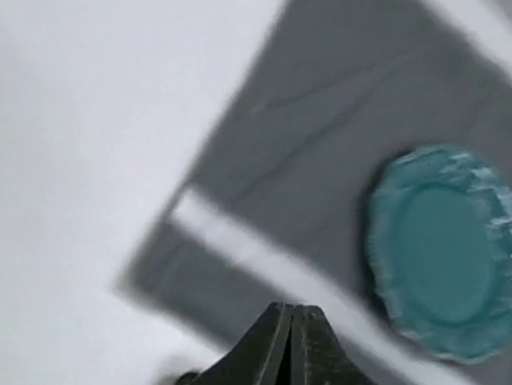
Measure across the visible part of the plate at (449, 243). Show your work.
Physical size ≈ 20.2 cm
Opposite edges: (423, 146), (479, 360)
Size in the image = √((479 − 423)² + (360 − 146)²) = 221 px
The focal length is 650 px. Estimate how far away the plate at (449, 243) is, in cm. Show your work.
Depth = focal length × physical size / size in the image = 650 × 20.2 / 221 = 59.4 cm
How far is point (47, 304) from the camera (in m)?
0.423
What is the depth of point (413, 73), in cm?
62.5
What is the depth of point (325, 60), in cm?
57.2
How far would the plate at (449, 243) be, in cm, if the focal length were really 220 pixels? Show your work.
Depth = focal length × physical size / size in the image = 220 × 20.2 / 221 = 20.1 cm
